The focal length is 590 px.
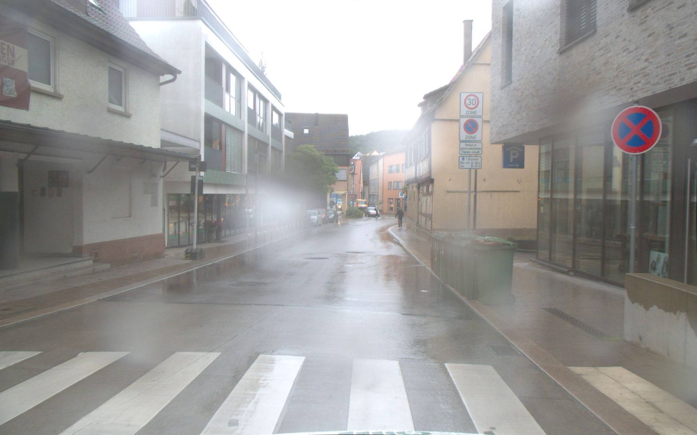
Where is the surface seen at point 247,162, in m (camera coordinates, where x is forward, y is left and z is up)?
(33.45, 6.12, 2.80)

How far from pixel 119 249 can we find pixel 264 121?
2592cm

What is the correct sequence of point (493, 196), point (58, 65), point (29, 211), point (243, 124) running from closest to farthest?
point (58, 65) → point (29, 211) → point (493, 196) → point (243, 124)

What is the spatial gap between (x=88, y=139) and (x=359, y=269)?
771cm

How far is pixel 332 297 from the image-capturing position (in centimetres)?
1095

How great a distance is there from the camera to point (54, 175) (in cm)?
1431

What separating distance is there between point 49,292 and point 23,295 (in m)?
0.52

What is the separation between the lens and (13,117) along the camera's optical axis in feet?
39.1

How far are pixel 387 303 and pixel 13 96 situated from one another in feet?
28.1

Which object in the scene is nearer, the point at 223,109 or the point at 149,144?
the point at 149,144

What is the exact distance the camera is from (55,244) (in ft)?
46.4

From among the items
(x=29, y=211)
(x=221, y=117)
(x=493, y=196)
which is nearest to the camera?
(x=29, y=211)

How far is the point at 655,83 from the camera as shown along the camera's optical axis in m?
9.63

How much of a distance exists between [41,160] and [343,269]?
7707mm

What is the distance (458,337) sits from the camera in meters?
7.64

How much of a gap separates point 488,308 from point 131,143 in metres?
11.8

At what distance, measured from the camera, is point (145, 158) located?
634 inches

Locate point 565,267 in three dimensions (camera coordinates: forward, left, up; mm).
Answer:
(15118, -5444, -1316)

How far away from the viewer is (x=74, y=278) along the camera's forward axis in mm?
13062

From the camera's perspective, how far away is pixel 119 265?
16.1 m

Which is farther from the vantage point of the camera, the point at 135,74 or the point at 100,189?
the point at 135,74

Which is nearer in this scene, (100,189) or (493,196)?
(100,189)

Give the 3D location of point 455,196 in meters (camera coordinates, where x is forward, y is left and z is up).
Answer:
(30.17, -5.20, 0.85)
